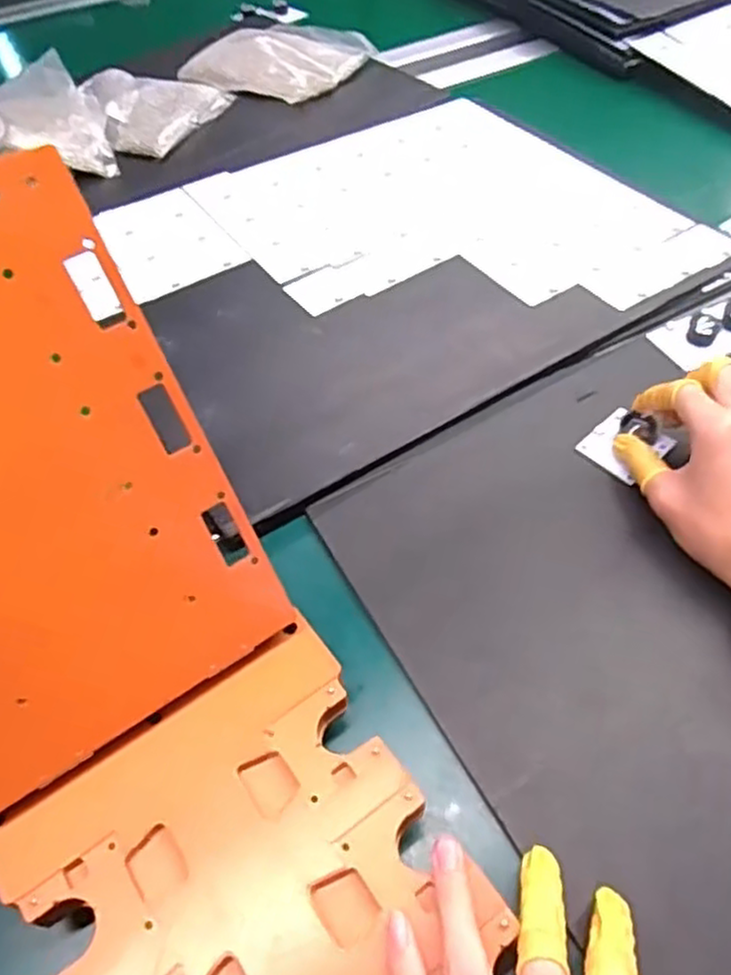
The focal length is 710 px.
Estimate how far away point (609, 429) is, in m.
0.45
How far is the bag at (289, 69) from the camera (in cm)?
82.5
